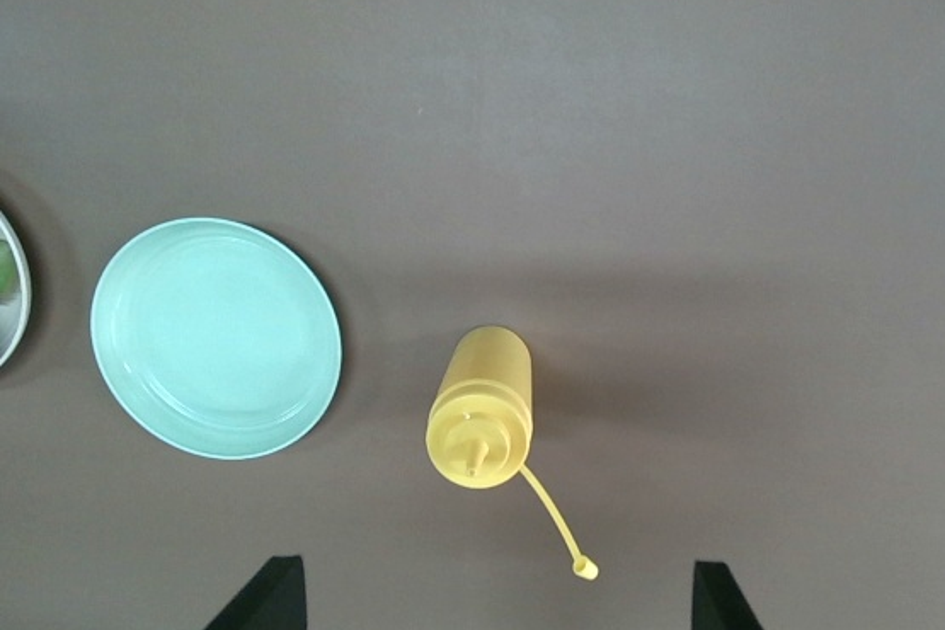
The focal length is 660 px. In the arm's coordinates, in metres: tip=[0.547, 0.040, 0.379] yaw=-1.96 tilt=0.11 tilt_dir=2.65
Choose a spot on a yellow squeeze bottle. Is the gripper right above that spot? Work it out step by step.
Yellow squeeze bottle: pixel (482, 409)
Going straight down, the gripper lands at: (536, 302)
Offset right in the image ≈ -0.028 m
Offset up in the image ≈ -0.034 m
Image right, in the arm's axes = (cos(yaw), sin(yaw)) = (cos(-1.96), sin(-1.96)) = (-0.379, -0.925)
Image up, in the arm's axes = (-sin(yaw), cos(yaw)) = (0.925, -0.379)
Move = offset right × image right + offset up × image up = -0.028 × (-0.379, -0.925) + (-0.034) × (0.925, -0.379) = (-0.021, 0.039) m
New position = tip + move = (0.547, 0.040) + (-0.021, 0.039) = (0.526, 0.079) m
Length of the move = √((-0.021)² + 0.039²) = 0.044 m
Lined up (within 0.02 m)? 0.044 ≥ 0.02, so no
